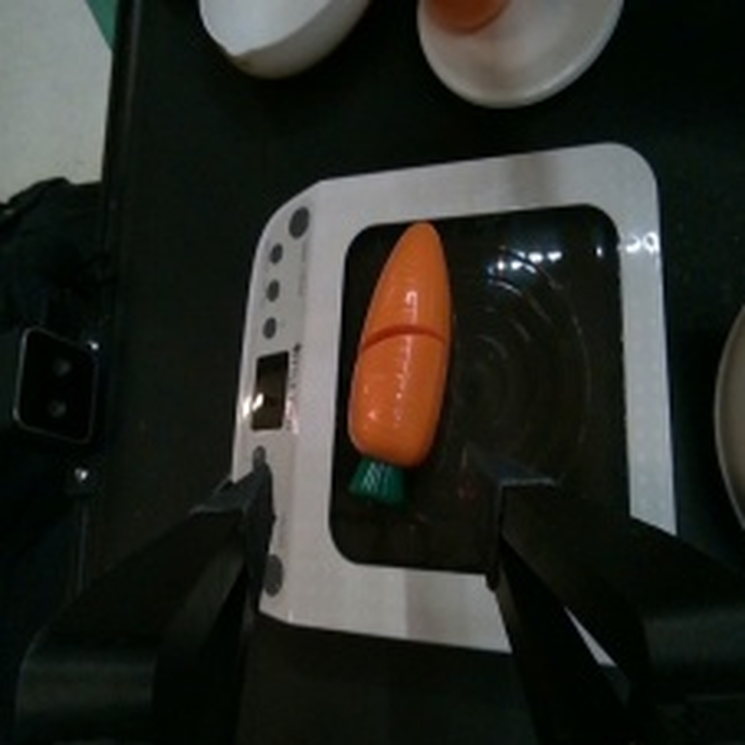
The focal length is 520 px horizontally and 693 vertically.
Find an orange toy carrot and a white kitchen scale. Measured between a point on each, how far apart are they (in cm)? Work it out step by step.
Orange toy carrot: pixel (405, 349), depth ≈ 20.0 cm
White kitchen scale: pixel (559, 352), depth ≈ 20.9 cm
Gap across the image ≈ 6.4 cm
Depth gap = 20.9 − 20.0 = 0.9 cm
Distance = √(gap across the image² + depth gap²) = √(6.4² + 0.9²) = 6.5 cm
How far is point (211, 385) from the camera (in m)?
0.284
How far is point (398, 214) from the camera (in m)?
0.241
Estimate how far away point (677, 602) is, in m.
0.073
